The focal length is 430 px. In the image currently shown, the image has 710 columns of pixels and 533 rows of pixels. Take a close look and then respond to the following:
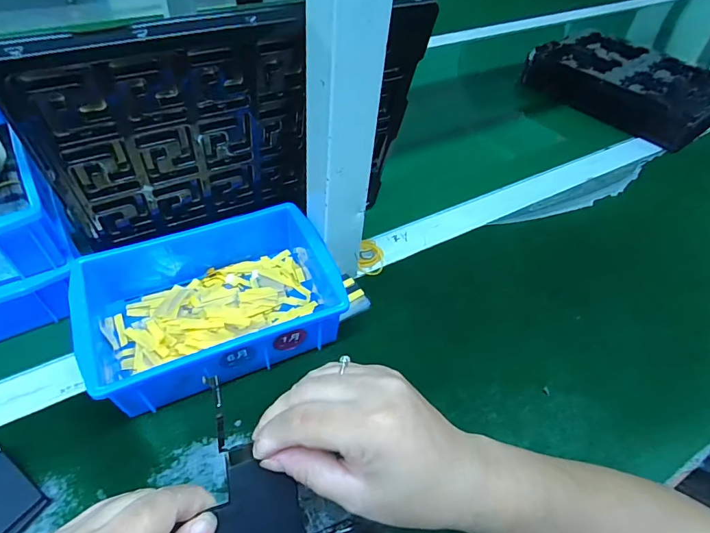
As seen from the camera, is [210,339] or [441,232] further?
[441,232]

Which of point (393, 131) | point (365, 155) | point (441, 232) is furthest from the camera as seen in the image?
point (441, 232)

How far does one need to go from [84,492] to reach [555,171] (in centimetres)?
64.1

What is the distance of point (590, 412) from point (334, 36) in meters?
0.356

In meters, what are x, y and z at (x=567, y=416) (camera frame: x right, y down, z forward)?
(0.183, 0.129, 0.364)

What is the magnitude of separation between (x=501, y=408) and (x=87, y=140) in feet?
1.224

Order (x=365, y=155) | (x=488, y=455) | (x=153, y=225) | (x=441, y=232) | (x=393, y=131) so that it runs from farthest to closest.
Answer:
(x=441, y=232), (x=393, y=131), (x=153, y=225), (x=365, y=155), (x=488, y=455)

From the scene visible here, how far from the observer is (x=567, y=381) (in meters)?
0.383

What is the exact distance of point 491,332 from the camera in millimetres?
413

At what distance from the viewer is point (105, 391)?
0.939 feet

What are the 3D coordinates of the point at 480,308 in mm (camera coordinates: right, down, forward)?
(127, 43, 432)

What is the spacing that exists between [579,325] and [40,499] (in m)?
0.474

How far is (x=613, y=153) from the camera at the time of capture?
64.5cm

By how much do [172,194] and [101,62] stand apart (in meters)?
0.122

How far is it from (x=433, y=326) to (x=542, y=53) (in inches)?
24.06

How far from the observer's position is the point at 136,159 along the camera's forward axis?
31.5 centimetres

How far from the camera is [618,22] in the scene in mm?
1089

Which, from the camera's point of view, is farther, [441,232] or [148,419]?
[441,232]

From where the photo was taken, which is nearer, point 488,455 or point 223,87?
point 488,455

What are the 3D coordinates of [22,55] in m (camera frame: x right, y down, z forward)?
(-0.174, -0.110, 0.226)

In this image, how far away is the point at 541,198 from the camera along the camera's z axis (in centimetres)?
55.7

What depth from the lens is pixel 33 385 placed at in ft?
1.151

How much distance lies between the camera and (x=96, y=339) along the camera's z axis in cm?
31.9
